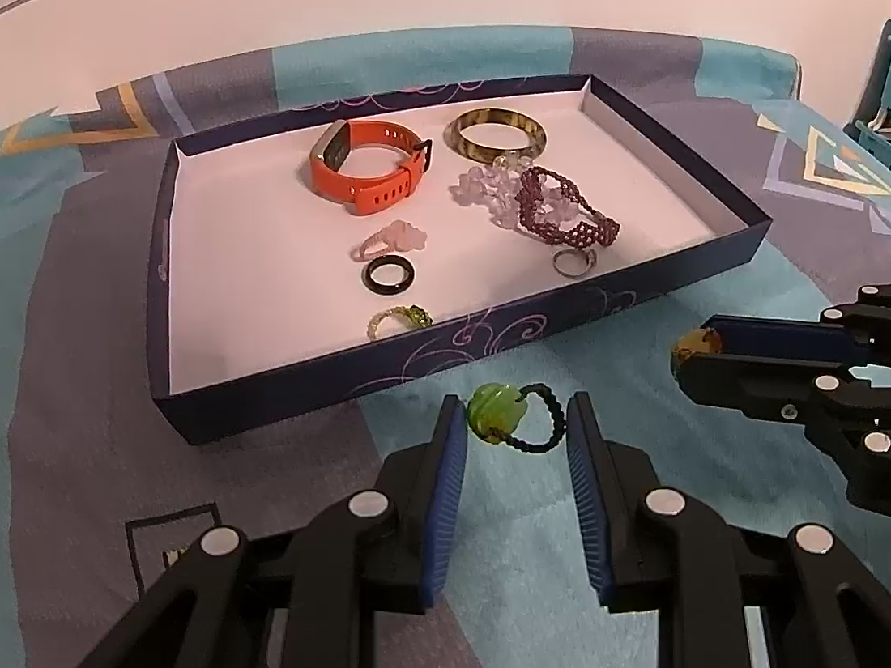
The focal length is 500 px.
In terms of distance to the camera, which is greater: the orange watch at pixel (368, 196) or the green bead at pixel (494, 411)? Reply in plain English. In terms of distance to the camera, between the orange watch at pixel (368, 196) and the green bead at pixel (494, 411) the larger belongs to the orange watch.
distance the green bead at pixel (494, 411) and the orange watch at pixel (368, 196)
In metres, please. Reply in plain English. The actual distance between the green bead at pixel (494, 411) and the orange watch at pixel (368, 196) is close to 0.156m.
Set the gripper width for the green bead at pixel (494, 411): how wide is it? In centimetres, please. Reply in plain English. The green bead at pixel (494, 411) has a width of 1.4cm.
